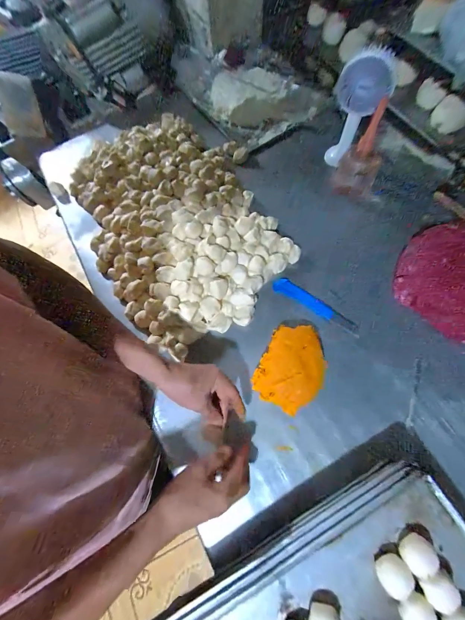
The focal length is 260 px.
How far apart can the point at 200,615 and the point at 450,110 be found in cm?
96.6

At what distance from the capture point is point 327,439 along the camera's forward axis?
1.593 feet

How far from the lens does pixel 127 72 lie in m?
0.85

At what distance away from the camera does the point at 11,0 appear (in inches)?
31.77

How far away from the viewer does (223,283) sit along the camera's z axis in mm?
534

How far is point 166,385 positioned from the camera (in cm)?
41.0

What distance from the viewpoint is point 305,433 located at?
1.638 ft

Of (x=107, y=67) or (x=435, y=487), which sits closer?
(x=435, y=487)

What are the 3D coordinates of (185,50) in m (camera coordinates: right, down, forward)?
(-0.150, -0.825, 0.841)

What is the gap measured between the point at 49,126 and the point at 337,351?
1073mm

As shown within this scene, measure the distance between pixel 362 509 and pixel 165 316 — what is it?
444mm

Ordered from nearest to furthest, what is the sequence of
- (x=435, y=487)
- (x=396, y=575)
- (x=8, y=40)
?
(x=396, y=575)
(x=435, y=487)
(x=8, y=40)

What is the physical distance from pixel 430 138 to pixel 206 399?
2.473 ft

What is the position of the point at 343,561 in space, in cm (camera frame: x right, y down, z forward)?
(14.8, 33.4, 35.1)

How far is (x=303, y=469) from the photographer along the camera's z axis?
0.46 metres

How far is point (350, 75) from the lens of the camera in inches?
20.99

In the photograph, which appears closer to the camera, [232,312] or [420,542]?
[420,542]

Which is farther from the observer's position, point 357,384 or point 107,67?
point 107,67

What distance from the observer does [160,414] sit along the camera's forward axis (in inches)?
19.68

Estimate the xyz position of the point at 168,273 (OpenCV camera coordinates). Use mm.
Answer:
(-132, -76, 549)

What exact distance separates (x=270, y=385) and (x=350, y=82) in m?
0.64

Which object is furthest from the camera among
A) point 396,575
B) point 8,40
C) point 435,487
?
point 8,40

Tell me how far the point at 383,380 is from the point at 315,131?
0.65 meters
